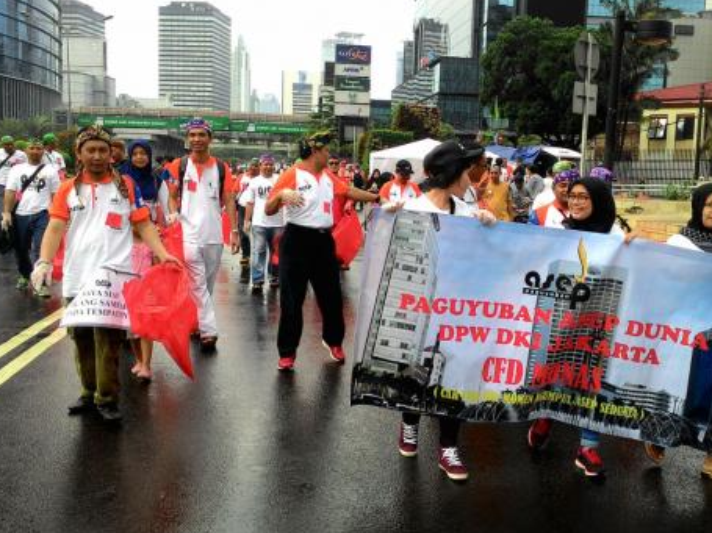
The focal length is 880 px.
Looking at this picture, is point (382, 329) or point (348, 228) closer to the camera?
point (382, 329)

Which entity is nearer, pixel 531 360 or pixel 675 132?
pixel 531 360

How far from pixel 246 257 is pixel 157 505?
9.55 metres

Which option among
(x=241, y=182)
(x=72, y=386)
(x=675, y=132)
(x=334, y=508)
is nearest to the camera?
(x=334, y=508)

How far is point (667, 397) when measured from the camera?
4494 millimetres

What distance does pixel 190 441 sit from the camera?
16.8 ft

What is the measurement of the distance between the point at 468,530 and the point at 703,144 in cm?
5289

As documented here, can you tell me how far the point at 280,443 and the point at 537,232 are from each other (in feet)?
6.26

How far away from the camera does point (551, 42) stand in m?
58.0

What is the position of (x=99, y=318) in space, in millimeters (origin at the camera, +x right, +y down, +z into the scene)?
(-1538, 311, 5403)

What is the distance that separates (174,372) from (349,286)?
18.4ft

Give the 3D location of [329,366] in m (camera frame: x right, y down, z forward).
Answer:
(-0.21, 0.81, 7.16)

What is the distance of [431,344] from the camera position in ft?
14.7

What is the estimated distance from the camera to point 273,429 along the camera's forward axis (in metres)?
5.39

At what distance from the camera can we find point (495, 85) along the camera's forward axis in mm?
60117

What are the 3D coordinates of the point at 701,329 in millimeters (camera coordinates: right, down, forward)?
(1802, 326, 4518)

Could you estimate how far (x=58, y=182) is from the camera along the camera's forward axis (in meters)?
11.0

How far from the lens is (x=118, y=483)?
4.44 m

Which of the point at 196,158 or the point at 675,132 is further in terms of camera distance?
the point at 675,132

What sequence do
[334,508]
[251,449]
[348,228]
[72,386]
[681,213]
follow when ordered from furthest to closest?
1. [681,213]
2. [348,228]
3. [72,386]
4. [251,449]
5. [334,508]

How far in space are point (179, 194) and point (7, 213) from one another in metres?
3.71

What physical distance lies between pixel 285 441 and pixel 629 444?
208 cm

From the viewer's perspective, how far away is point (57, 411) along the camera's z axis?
569 centimetres
